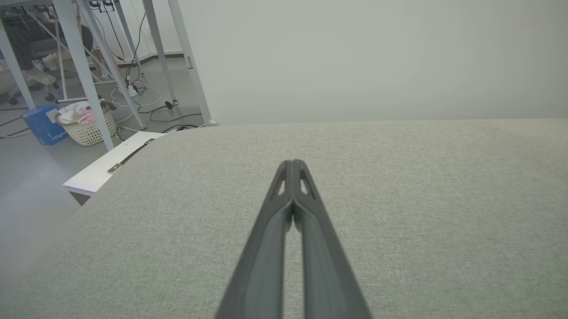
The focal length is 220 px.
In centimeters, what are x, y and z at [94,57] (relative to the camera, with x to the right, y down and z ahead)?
(-192.6, -95.5, 211.5)

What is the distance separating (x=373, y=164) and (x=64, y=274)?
0.415 m

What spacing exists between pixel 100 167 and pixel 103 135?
1.184ft

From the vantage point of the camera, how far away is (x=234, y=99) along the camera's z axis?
27.65 inches

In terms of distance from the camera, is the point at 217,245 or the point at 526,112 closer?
the point at 217,245

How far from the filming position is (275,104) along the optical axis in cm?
69.1

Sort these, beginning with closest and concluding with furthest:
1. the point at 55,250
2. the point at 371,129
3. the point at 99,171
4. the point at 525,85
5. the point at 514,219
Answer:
the point at 514,219 < the point at 55,250 < the point at 371,129 < the point at 525,85 < the point at 99,171

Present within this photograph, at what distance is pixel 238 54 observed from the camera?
2.013 feet

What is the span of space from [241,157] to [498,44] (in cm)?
68.3

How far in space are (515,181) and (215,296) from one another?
0.397 metres

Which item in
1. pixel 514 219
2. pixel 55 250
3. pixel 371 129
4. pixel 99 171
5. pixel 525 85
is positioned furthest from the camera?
pixel 99 171

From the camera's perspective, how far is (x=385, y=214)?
25.3 cm

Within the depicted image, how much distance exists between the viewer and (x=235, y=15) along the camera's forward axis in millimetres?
554

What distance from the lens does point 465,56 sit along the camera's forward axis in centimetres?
53.9

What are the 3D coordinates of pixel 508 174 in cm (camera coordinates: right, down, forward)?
(31.5, 3.3, 29.0)

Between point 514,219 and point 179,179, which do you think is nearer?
point 514,219

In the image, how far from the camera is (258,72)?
0.637 metres

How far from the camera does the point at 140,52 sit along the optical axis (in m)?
2.573

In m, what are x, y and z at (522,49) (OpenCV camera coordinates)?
(0.602, -0.257, 0.510)

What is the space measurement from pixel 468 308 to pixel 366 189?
0.148 metres

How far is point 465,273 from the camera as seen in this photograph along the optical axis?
197mm

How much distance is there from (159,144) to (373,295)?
1.508 ft

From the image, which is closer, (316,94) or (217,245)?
(217,245)
